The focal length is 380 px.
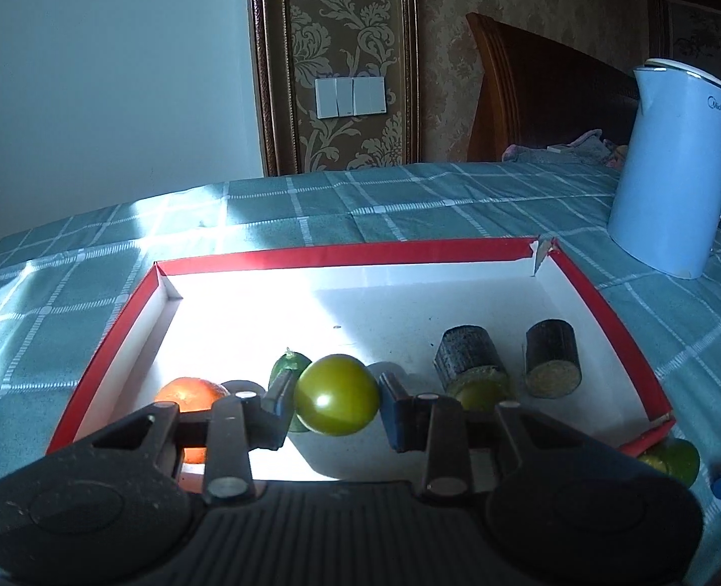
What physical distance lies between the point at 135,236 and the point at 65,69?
1.566 ft

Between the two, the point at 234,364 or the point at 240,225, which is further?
the point at 240,225

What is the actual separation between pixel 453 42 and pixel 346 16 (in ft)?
1.25

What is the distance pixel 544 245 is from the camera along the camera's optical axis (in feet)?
0.92

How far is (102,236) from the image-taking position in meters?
0.40

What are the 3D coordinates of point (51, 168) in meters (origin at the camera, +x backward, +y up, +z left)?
(-0.536, 0.254, 0.625)

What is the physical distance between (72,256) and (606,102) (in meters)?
1.86

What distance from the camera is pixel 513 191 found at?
0.49 metres

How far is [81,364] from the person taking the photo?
0.21m

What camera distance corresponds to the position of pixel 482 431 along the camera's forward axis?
92 mm

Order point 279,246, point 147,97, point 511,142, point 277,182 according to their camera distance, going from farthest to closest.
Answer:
point 511,142, point 147,97, point 277,182, point 279,246

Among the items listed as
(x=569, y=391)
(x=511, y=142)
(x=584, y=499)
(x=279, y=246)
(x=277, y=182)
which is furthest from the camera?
(x=511, y=142)

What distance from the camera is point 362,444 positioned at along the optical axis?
0.17 m

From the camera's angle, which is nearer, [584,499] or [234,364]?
[584,499]

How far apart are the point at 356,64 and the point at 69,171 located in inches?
25.71

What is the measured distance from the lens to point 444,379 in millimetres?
189

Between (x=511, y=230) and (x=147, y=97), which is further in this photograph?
(x=147, y=97)

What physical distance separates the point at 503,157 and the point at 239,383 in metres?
0.93

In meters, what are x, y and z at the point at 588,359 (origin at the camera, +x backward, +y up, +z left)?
(-0.213, -0.044, -0.152)

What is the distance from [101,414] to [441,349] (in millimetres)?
195

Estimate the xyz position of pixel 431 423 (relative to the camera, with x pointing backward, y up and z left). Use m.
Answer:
(-0.087, -0.032, -0.018)

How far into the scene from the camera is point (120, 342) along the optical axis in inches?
7.95

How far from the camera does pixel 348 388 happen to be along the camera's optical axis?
0.13 meters
